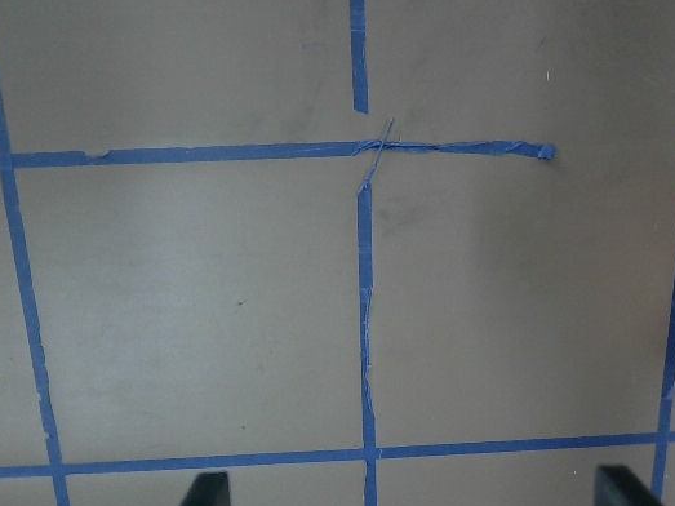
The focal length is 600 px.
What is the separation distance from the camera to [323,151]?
418 millimetres

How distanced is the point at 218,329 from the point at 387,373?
0.431 ft

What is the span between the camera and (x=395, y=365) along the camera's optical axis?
0.453 metres

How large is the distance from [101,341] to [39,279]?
0.062 metres

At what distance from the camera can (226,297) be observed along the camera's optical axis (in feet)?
1.447

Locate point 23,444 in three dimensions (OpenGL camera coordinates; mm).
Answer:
(-241, -148, -467)

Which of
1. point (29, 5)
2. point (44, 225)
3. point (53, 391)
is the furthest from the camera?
point (53, 391)

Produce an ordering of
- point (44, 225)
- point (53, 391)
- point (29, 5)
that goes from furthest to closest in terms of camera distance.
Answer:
point (53, 391)
point (44, 225)
point (29, 5)

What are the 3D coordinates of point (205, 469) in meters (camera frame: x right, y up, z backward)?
(-0.103, -0.170, -0.472)

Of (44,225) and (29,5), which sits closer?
(29,5)

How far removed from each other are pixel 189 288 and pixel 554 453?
1.029 ft

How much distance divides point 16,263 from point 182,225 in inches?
4.82

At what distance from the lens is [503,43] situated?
0.402 meters

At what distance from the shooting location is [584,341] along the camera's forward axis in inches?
17.69

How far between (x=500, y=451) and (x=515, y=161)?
22.8 cm

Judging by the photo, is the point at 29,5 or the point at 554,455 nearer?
the point at 29,5

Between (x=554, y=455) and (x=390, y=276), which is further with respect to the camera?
(x=554, y=455)

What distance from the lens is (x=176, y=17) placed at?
39.9 cm

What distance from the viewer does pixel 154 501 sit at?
18.85 inches

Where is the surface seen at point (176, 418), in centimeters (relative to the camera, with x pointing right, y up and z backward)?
(-12.4, -12.7, -46.3)

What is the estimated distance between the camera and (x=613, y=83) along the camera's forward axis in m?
0.408

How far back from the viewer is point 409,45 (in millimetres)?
403

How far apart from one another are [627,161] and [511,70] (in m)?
0.107
